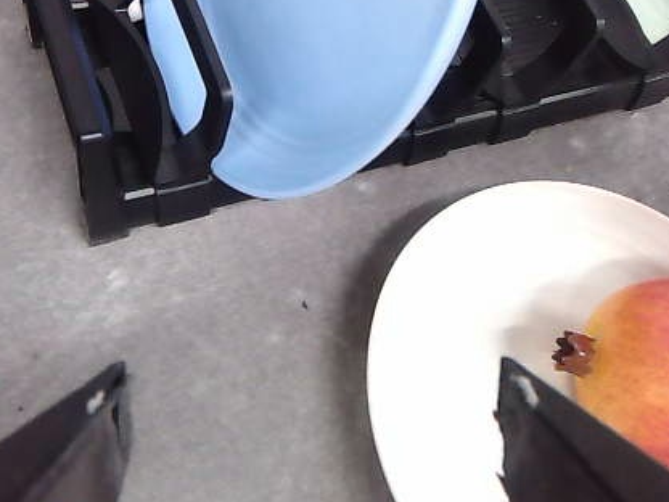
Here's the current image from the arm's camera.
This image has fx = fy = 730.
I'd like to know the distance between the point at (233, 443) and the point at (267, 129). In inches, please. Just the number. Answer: 5.2
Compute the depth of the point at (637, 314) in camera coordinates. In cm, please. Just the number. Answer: 29.5
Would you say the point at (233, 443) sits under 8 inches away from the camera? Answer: No
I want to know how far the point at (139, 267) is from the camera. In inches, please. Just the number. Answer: 12.2
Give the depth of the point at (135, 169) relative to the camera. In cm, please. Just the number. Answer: 30.7
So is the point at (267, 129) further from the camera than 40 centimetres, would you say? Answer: No
